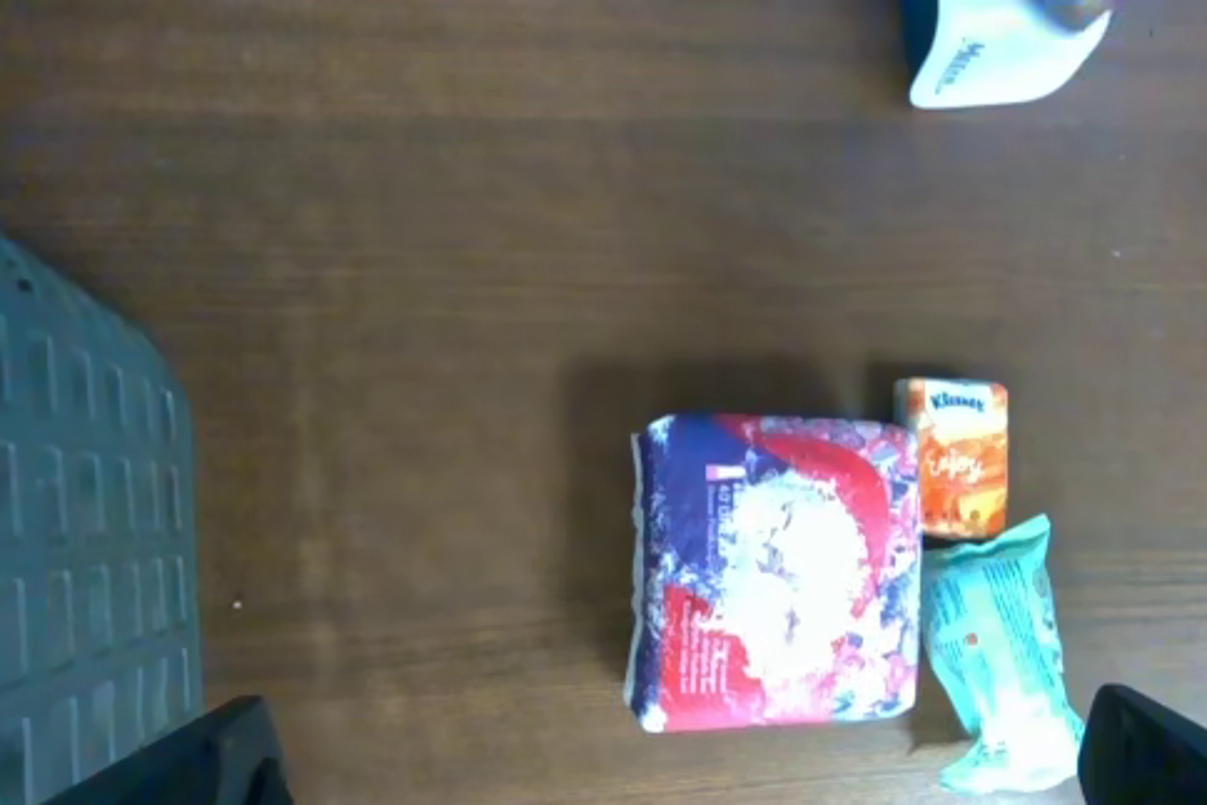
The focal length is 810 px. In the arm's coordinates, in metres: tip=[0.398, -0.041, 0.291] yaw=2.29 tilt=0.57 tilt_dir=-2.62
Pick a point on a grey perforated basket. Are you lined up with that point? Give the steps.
Grey perforated basket: at (46, 671)
Where the gripper would land: (607, 584)
Gap right in the image ≈ -0.166 m
Gap up in the image ≈ -0.018 m
Image right, in the arm's axes = (cos(yaw), sin(yaw)) = (cos(2.29), sin(2.29)) = (-0.659, 0.752)
Image up, in the arm's axes = (-sin(yaw), cos(yaw)) = (-0.752, -0.659)
Move = gap right × image right + gap up × image up = -0.166 × (-0.659, 0.752) + (-0.018) × (-0.752, -0.659) = (0.123, -0.113) m
Goal = tip + move = (0.398, -0.041) + (0.123, -0.113) = (0.521, -0.154) m
Length of the move = √(0.123² + (-0.113)²) = 0.167 m
Lined up (within 0.02 m)? 0.167 ≥ 0.02, so no
